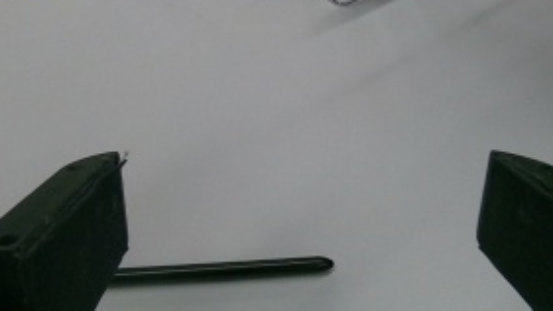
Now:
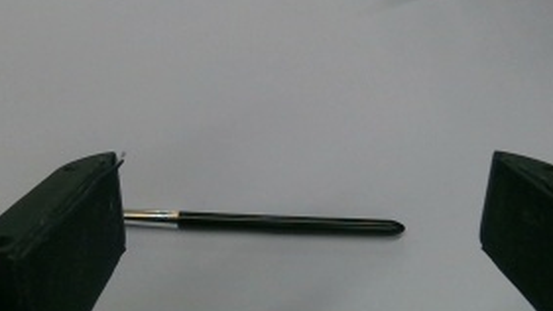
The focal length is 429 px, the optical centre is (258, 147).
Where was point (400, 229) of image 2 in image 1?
[330, 265]
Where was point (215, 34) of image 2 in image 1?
[145, 75]
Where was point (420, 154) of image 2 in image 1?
[351, 183]
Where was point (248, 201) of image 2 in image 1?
[178, 250]
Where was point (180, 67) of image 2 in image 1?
[108, 113]
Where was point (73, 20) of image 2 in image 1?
out of view
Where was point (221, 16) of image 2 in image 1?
[151, 56]
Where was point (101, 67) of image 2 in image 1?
[26, 120]
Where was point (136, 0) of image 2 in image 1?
[64, 46]
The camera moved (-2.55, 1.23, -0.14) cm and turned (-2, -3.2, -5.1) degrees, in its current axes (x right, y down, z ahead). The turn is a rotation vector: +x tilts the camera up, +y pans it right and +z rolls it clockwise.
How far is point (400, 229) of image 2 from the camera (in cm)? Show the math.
In image 1: (330, 265)
Lens distortion: small
Without the rotation = (330, 265) rotated by (2, 3.2, 5.1) degrees = (344, 257)
Shift in x = 344 − 400 = -56 px
Pixels from centre = 344 − 258 = 86 px
Depth = (focal length × move right − pixels from centre × move ahead) ÷ shift = (429 × (-2.55) − 86 × (-0.14)) ÷ (-56) = (-1093.95 − (-12.04)) ÷ (-56) = -1081.91 ÷ (-56) = 19.3 cm
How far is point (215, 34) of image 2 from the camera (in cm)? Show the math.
In image 1: (145, 75)
Lens distortion: small
Without the rotation = (145, 75) rotated by (2, 3.2, 5.1) degrees = (177, 52)
Shift in x = 177 − 215 = -38 px
Pixels from centre = 177 − 258 = -81 px
Depth = (focal length × move right − pixels from centre × move ahead) ÷ shift = (429 × (-2.55) − (-81) × (-0.14)) ÷ (-38) = (-1093.95 − 11.34) ÷ (-38) = -1105.29 ÷ (-38) = 29.1 cm
